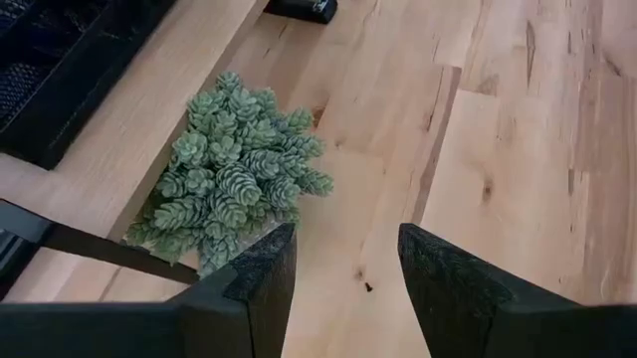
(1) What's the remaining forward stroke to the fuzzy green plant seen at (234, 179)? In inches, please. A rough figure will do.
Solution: 3
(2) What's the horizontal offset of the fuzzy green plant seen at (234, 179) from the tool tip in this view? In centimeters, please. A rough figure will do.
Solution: left by 6
